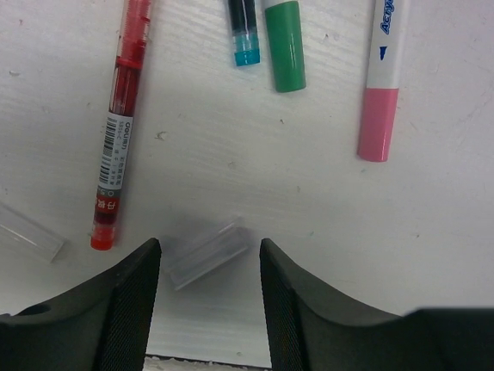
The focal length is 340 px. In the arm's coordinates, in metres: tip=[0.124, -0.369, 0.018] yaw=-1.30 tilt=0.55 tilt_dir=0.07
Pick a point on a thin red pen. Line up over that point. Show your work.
Thin red pen: pixel (135, 23)
Going straight down, the gripper lands at: (203, 253)
Gap right in the picture ≈ -0.024 m
Gap up in the picture ≈ 0.095 m
Picture right, in the arm's axes = (cos(yaw), sin(yaw)) = (cos(-1.30), sin(-1.30)) = (0.267, -0.964)
Picture up, in the arm's axes = (-sin(yaw), cos(yaw)) = (0.964, 0.267)
Move = gap right × picture right + gap up × picture up = -0.024 × (0.267, -0.964) + 0.095 × (0.964, 0.267) = (0.085, 0.049) m
New position = tip + move = (0.124, -0.369) + (0.085, 0.049) = (0.209, -0.320) m
Distance to move = √(0.085² + 0.049²) = 0.098 m
Lined up before the move (within 0.02 m)? 0.098 ≥ 0.02, so no
